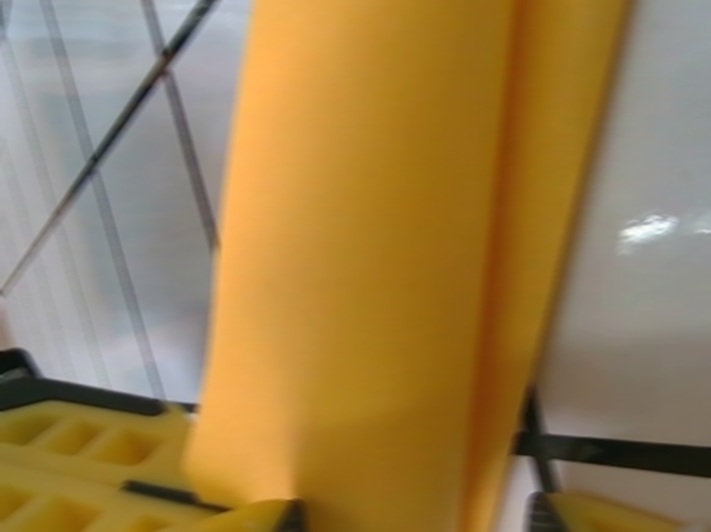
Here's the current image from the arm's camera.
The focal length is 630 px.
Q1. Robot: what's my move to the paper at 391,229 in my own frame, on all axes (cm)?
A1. 0 cm left, 4 cm up, 1 cm forward

